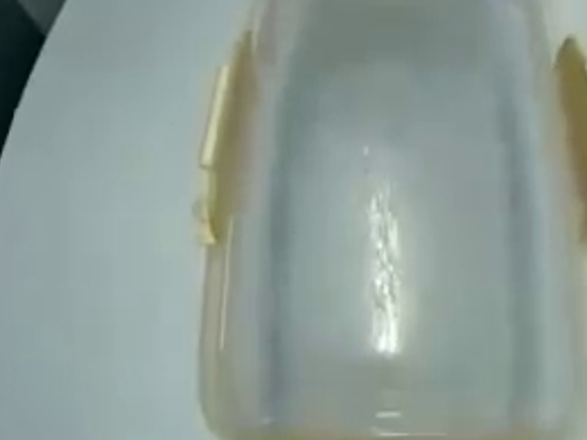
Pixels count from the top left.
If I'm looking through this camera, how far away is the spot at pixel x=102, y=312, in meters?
roughly 0.213 m
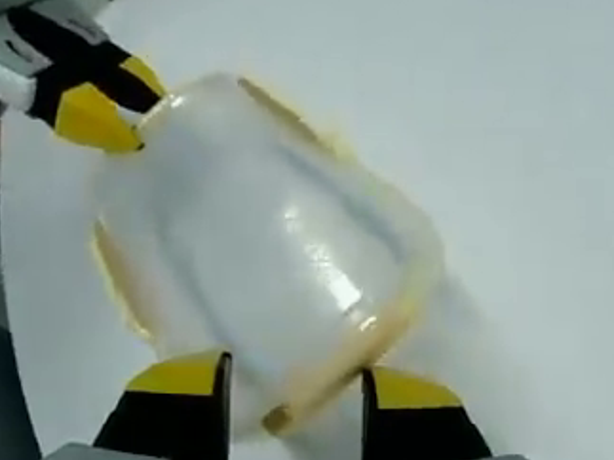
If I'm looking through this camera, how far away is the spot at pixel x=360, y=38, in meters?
roughly 0.287 m
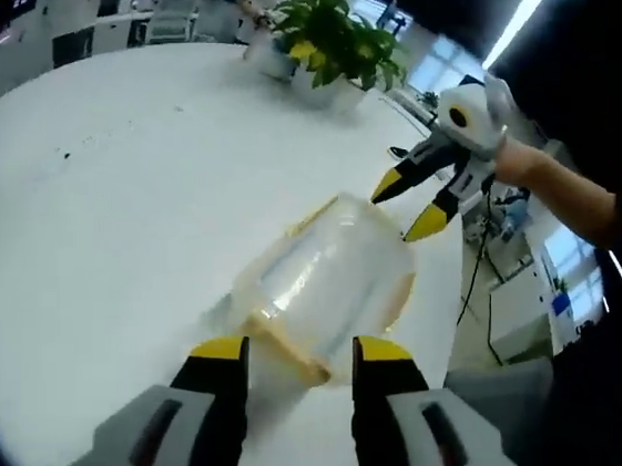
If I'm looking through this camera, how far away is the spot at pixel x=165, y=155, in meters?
roughly 0.251 m
